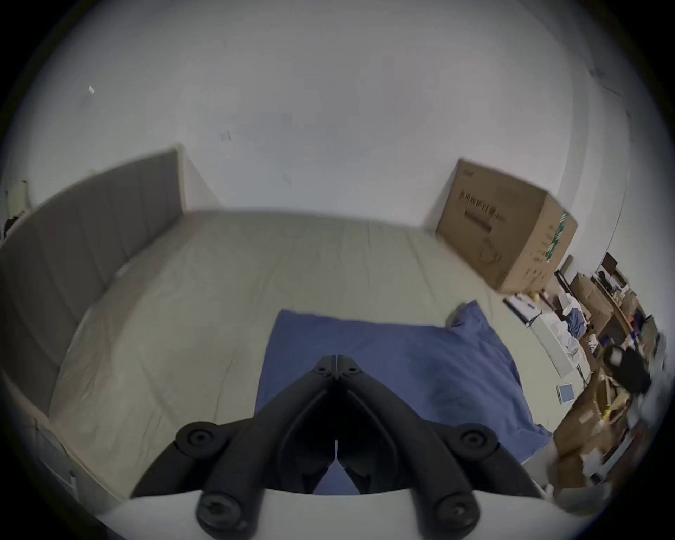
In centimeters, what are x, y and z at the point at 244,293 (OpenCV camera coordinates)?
(-23.8, 5.6, 47.0)

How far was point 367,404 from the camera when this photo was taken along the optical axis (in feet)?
0.218

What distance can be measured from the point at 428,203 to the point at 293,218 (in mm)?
779

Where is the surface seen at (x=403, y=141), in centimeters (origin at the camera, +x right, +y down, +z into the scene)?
(33.3, -65.7, 84.0)

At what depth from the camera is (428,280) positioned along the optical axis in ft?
2.163

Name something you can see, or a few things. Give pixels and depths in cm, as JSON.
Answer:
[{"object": "shirt", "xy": [420, 357], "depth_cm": 39.9}]

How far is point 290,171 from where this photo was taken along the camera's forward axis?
2.872ft

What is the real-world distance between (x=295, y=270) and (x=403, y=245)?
20.35 inches

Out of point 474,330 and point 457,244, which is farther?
point 457,244

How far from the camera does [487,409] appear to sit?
29.1 centimetres

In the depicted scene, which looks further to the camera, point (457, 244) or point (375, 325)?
point (457, 244)

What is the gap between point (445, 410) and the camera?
11.69 inches

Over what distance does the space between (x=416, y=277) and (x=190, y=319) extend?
0.682 meters

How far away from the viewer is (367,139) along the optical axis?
0.826 metres

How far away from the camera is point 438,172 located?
95.0 centimetres

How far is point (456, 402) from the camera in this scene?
0.309 m

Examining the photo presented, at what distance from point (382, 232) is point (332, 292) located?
53.0 centimetres

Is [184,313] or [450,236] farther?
[450,236]
